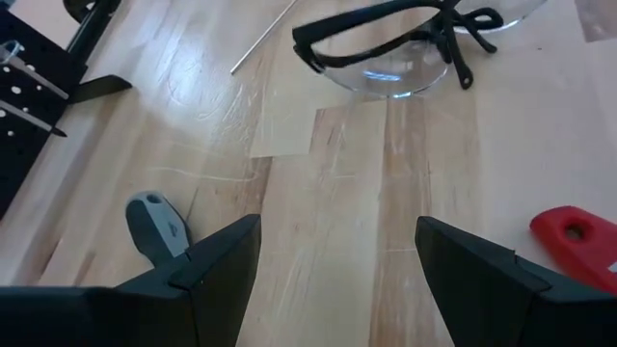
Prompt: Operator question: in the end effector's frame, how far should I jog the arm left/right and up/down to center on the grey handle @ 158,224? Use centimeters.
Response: The gripper should go 9.8 centimeters to the left and 3.0 centimeters down.

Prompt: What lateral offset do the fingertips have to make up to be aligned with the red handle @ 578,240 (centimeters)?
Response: Around 8.3 centimeters to the right.

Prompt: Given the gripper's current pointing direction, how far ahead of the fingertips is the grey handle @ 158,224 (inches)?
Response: 2.4 inches forward.

